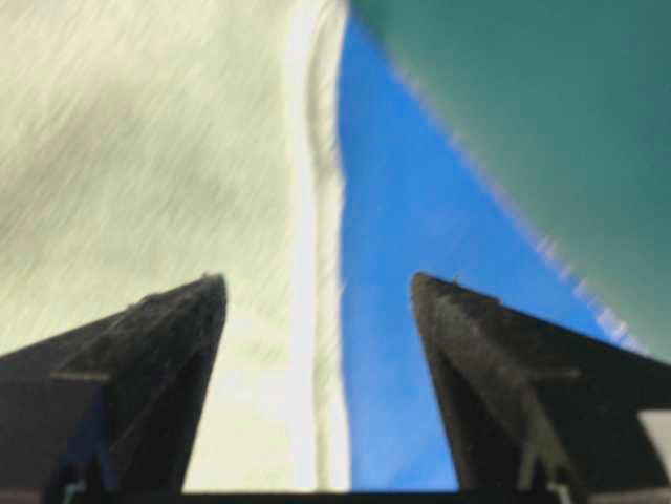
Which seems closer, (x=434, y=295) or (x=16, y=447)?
(x=16, y=447)

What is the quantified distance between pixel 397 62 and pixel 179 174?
111 mm

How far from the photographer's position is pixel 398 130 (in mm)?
306

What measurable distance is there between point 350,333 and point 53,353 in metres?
0.203

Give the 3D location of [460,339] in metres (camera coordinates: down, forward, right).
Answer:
(0.014, 0.125, 0.024)

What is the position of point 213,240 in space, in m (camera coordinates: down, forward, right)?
(-0.009, 0.282, -0.049)

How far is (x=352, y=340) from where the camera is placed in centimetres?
29.3

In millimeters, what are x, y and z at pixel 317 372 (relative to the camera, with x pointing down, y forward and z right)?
(47, 288, -6)

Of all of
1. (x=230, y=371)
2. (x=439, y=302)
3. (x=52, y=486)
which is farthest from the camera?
(x=230, y=371)

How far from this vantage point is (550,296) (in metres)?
0.313

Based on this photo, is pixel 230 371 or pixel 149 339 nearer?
pixel 149 339

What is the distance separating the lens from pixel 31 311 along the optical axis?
0.264 meters

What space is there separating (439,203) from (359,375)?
8.5cm

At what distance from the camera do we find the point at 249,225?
286 millimetres

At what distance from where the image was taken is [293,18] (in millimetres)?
300

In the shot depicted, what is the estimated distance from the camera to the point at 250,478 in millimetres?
278

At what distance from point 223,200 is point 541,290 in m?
0.149

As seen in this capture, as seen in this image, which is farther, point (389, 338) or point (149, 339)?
point (389, 338)

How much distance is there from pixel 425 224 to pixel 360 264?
0.116ft

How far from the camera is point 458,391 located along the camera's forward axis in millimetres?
130

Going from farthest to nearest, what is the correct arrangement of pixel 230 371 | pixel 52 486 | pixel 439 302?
1. pixel 230 371
2. pixel 439 302
3. pixel 52 486

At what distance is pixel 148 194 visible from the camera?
10.94 inches

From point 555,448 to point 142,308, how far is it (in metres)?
0.073
